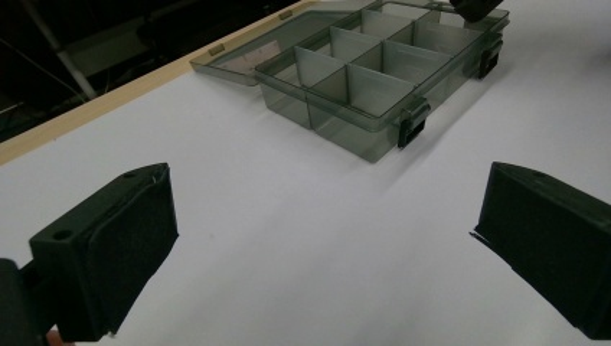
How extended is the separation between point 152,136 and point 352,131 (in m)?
0.190

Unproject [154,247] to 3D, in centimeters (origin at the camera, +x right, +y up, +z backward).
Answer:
(-3.9, -1.9, -8.0)

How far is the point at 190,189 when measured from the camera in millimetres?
236

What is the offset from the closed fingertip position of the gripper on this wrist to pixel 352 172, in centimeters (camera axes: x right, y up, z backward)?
(2.4, 0.8, -11.1)

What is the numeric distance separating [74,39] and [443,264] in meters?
1.670

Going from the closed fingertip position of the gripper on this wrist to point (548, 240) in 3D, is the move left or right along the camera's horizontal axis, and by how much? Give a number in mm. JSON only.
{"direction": "right", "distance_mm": 47}

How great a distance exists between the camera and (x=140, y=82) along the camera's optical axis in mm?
422

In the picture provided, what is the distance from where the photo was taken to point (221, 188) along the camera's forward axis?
0.233 meters

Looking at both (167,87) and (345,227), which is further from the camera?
(167,87)

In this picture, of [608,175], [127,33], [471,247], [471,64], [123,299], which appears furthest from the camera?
[127,33]

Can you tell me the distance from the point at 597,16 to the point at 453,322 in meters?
0.390

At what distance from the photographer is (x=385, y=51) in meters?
0.274

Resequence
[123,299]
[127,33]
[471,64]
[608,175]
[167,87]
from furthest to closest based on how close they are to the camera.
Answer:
1. [127,33]
2. [167,87]
3. [471,64]
4. [608,175]
5. [123,299]

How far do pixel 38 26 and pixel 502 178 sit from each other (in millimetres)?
1633

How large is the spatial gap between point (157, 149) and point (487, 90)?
29.4cm

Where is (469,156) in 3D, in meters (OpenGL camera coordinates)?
(0.116, 0.012, -0.220)

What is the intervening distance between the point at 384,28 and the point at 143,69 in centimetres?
186.4

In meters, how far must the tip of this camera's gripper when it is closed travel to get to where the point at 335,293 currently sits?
0.077

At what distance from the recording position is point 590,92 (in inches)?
9.82

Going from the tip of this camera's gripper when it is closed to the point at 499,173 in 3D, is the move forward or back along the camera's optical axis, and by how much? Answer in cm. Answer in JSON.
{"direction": "back", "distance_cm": 2.9}

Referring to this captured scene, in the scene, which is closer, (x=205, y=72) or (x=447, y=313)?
(x=447, y=313)

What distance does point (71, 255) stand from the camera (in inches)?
2.19

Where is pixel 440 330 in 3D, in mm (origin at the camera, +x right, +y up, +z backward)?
(64, -74, -147)

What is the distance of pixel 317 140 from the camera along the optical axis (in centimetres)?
25.4

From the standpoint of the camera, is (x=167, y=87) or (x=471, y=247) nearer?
(x=471, y=247)

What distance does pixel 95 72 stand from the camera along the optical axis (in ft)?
4.605

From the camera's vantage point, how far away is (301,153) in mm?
246
